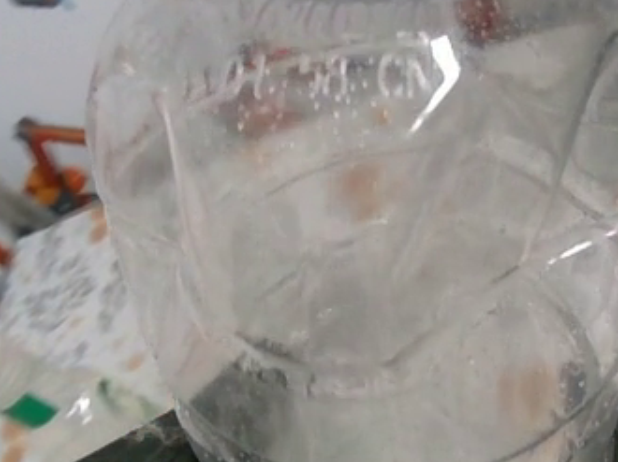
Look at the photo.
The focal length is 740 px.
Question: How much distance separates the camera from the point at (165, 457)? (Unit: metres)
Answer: 0.091 m

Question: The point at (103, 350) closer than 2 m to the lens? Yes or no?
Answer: Yes

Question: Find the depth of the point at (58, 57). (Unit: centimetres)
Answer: 83.4 cm

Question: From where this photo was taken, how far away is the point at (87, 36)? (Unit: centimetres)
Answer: 81.5 cm

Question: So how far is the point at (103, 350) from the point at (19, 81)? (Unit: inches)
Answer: 12.8 in

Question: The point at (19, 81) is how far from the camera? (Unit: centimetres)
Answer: 85.7 cm

